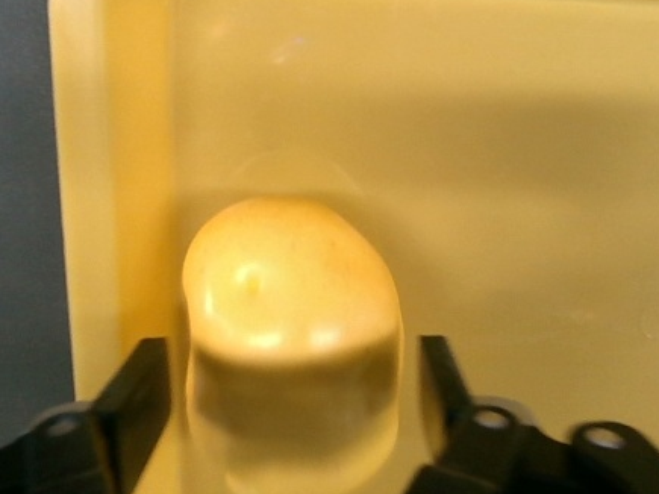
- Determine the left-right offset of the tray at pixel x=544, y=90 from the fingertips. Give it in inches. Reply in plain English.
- With respect to the gripper tips, the lateral displacement of the tray is 3.0 inches to the right.
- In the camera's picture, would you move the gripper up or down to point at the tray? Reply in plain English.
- Per the wrist feed, pointing the jaws at the tray needs a move up.
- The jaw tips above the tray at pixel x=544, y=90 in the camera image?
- No.
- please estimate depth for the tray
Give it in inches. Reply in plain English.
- The distance between the lens and the tray is 7.3 inches.
